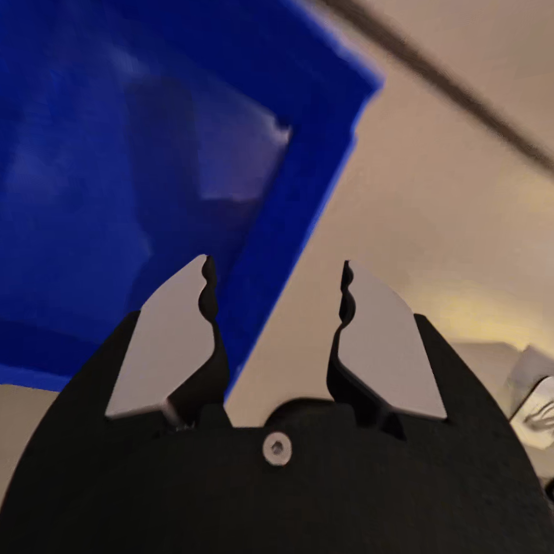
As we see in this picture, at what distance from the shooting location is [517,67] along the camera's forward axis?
0.27 meters

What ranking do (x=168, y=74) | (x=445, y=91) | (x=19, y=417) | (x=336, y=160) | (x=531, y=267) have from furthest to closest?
(x=531, y=267)
(x=445, y=91)
(x=19, y=417)
(x=168, y=74)
(x=336, y=160)

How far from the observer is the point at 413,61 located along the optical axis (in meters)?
0.24

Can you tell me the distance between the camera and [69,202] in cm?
20.1

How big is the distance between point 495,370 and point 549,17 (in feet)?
1.57

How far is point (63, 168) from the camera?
19.3 centimetres

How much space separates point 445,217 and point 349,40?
0.22m

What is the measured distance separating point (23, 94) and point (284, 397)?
1.211 ft

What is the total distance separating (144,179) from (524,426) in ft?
2.88

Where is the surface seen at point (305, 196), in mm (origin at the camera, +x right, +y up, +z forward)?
(21, 57, 175)

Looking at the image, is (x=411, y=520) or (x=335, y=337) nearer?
(x=411, y=520)

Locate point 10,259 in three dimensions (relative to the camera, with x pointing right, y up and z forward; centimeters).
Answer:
(-21.5, 1.4, 20.1)

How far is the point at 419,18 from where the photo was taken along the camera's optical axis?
9.16 inches

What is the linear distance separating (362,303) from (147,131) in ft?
0.71

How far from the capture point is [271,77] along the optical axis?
0.17m

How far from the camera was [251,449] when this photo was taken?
0.158 ft

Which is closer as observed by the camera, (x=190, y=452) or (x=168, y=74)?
(x=190, y=452)

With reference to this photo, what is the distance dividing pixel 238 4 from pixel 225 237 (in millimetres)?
155

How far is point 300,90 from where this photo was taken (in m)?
0.18

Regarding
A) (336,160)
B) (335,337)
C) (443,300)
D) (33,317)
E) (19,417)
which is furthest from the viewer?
(443,300)

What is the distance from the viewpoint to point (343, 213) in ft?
0.87

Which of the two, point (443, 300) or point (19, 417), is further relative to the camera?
point (443, 300)

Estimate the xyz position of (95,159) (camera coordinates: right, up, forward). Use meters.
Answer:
(-0.144, 0.094, 0.197)
